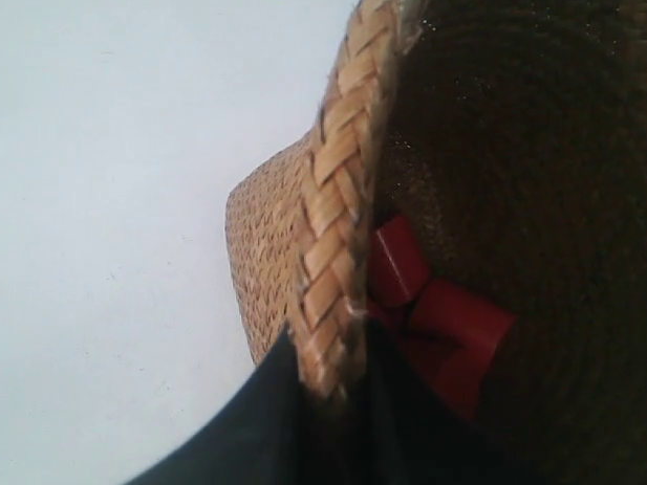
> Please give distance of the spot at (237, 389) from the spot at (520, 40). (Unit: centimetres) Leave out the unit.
28.0
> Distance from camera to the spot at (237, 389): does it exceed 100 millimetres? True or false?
True
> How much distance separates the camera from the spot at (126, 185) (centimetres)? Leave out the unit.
41.7
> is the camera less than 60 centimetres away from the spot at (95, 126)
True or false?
True
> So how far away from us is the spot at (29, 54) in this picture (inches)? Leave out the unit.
18.0
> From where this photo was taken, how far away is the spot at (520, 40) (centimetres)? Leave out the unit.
18.3
